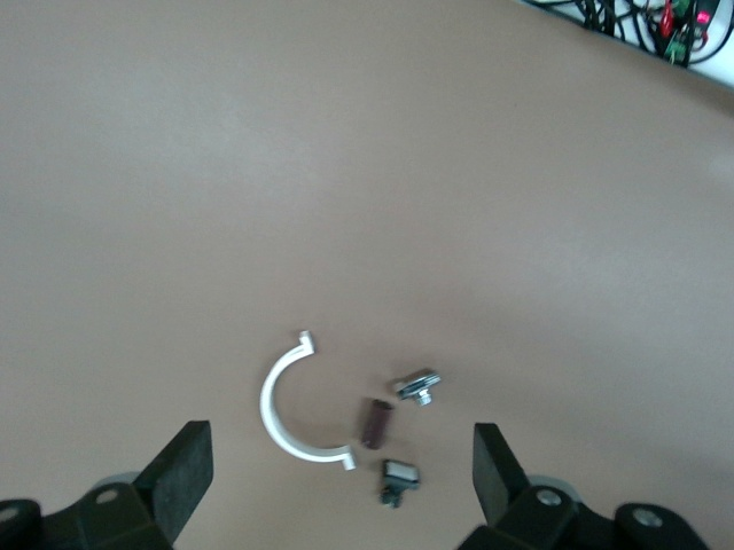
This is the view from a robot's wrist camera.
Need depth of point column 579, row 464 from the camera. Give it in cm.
It's roughly 64.1 cm from the lens.

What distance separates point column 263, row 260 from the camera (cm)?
Approximately 58.6 cm.

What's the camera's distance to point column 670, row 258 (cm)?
Point column 670, row 258 sits about 60.4 cm away.

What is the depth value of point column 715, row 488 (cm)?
That's 65.3 cm.

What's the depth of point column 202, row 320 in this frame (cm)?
I'd estimate 59.4 cm.

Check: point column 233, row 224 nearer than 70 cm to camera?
yes

